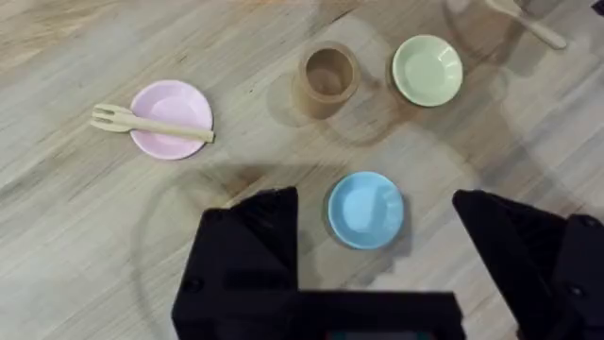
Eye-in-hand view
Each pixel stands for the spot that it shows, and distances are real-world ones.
Prompt: What is the direct line distance between the spot at [406, 118] and the spot at [517, 255]? Tell me briefly.
Response: They're about 242 mm apart.

Prompt: What is the direct line distance between the spot at [277, 179] and the spot at [24, 25]? Tell me briefly.
Response: They're about 291 mm apart.

Prompt: What is the direct line distance between the spot at [152, 146] and the spot at [407, 222]? Tell me briefly.
Response: They're about 271 mm apart.

Prompt: Depth to the spot at [24, 25], please. Tell me briefly.
Response: Roughly 337 mm from the viewpoint.

Prompt: Would the spot at [517, 255] be farther from the viewpoint than the spot at [197, 161]? Answer yes or no.
Response: no

Prompt: The spot at [406, 118] — depth? Tell me briefly.
Response: The spot at [406, 118] sits about 377 mm away.

Prompt: distance camera the spot at [152, 146]
Tell me briefly.
Response: The depth is 332 mm.

